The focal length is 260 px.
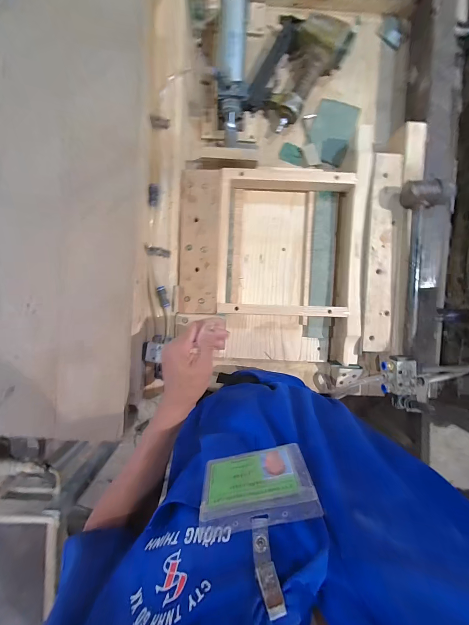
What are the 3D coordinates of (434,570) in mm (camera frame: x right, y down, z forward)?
(139, 180, 181)

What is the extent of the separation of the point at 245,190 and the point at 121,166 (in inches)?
9.88

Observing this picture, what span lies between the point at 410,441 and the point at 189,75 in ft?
5.973

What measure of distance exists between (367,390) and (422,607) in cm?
49.9

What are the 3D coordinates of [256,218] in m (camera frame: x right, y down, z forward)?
(0.049, -0.210, 0.578)

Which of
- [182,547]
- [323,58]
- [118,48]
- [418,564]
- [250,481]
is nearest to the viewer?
[418,564]

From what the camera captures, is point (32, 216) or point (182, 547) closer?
point (182, 547)

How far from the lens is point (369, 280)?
1.746 feet

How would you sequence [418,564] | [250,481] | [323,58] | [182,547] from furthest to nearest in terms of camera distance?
[323,58]
[250,481]
[182,547]
[418,564]

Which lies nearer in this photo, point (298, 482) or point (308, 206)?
point (298, 482)

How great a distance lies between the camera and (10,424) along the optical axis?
45.0cm

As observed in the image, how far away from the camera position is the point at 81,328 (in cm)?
44.2

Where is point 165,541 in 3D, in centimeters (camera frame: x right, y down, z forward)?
(-5.9, 19.8, 22.5)

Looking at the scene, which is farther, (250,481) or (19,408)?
(19,408)

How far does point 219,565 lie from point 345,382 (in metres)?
0.471

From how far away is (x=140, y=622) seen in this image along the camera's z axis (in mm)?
178

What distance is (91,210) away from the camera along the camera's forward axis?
443 millimetres

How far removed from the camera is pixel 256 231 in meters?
0.579

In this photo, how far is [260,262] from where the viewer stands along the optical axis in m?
0.583

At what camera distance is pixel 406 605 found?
16.3 centimetres

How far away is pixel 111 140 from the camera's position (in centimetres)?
42.7

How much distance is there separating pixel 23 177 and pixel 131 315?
287mm

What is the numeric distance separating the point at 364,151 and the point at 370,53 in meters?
0.274
